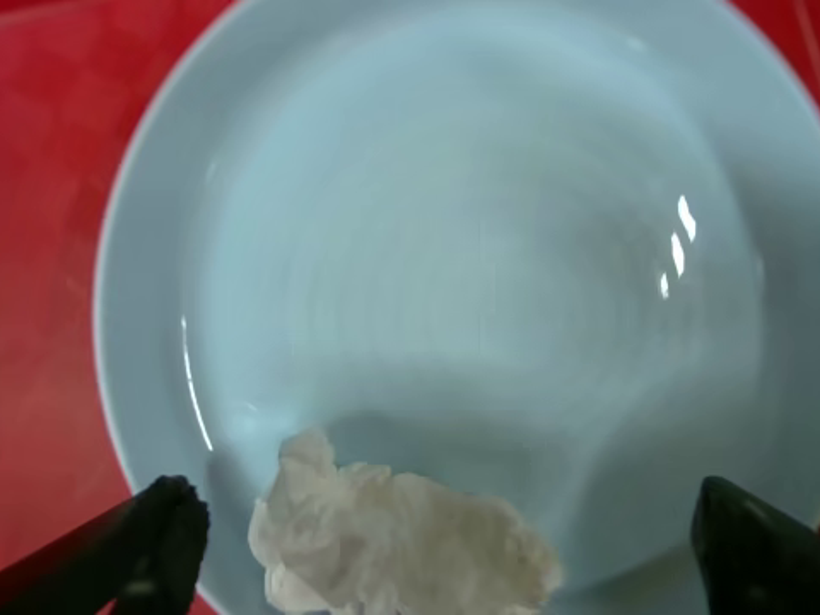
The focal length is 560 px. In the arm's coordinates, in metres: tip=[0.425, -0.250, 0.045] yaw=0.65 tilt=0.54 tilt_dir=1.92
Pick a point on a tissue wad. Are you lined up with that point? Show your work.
Tissue wad: at (374, 544)
Where the gripper would land: (415, 453)
Offset right in the picture ≈ -0.011 m
Offset up in the picture ≈ -0.013 m
Picture right, in the arm's axes = (cos(yaw), sin(yaw)) = (cos(0.65), sin(0.65)) = (0.796, 0.605)
Picture up, in the arm's axes = (-sin(yaw), cos(yaw)) = (-0.605, 0.796)
Move = offset right × picture right + offset up × picture up = -0.011 × (0.796, 0.605) + (-0.013) × (-0.605, 0.796) = (-0.001, -0.017) m
New position = tip + move = (0.425, -0.250) + (-0.001, -0.017) = (0.424, -0.267) m
Length of the move = √((-0.001)² + (-0.017)²) = 0.017 m
Lined up (within 0.02 m)? 0.017 < 0.02, so yes
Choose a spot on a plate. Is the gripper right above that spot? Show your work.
Plate: at (486, 250)
Where the gripper would land: (415, 453)
Offset right in the picture ≈ 0.019 m
Offset up in the picture ≈ 0.052 m
Picture right, in the arm's axes = (cos(yaw), sin(yaw)) = (cos(0.65), sin(0.65)) = (0.796, 0.605)
Picture up, in the arm's axes = (-sin(yaw), cos(yaw)) = (-0.605, 0.796)
Move = offset right × picture right + offset up × picture up = 0.019 × (0.796, 0.605) + 0.052 × (-0.605, 0.796) = (-0.016, 0.053) m
New position = tip + move = (0.425, -0.250) + (-0.016, 0.053) = (0.409, -0.197) m
Length of the move = √((-0.016)² + 0.053²) = 0.055 m
Lined up (within 0.02 m)? 0.055 ≥ 0.02, so no
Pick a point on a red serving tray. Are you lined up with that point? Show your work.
Red serving tray: at (29, 79)
Where the gripper would land: (415, 453)
Offset right in the picture ≈ -0.091 m
Offset up in the picture ≈ 0.088 m
Picture right, in the arm's axes = (cos(yaw), sin(yaw)) = (cos(0.65), sin(0.65)) = (0.796, 0.605)
Picture up, in the arm's axes = (-sin(yaw), cos(yaw)) = (-0.605, 0.796)
Move = offset right × picture right + offset up × picture up = -0.091 × (0.796, 0.605) + 0.088 × (-0.605, 0.796) = (-0.126, 0.015) m
New position = tip + move = (0.425, -0.250) + (-0.126, 0.015) = (0.299, -0.235) m
Length of the move = √((-0.126)² + 0.015²) = 0.127 m
Lined up (within 0.02 m)? 0.127 ≥ 0.02, so no
